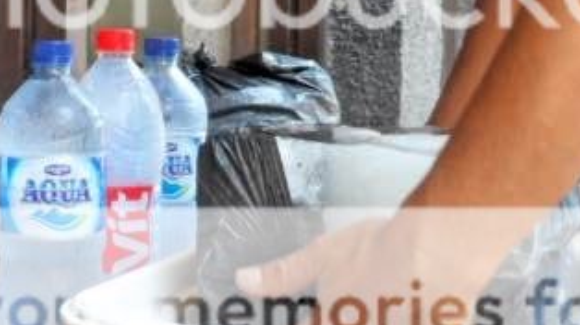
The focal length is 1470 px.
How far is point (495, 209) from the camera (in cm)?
82.4
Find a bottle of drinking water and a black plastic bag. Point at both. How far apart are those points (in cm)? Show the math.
Bottle of drinking water: pixel (41, 248), depth ≈ 115.5 cm
Black plastic bag: pixel (246, 211), depth ≈ 101.3 cm
Offset across the image ≈ 15.3 cm
Depth offset = 115.5 - 101.3 = 14.2 cm
Distance = sqrt(offset across the image^2 + depth offset^2) = sqrt(15.3^2 + 14.2^2) = 20.9 cm
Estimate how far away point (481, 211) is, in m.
0.83
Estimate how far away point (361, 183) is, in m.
1.02
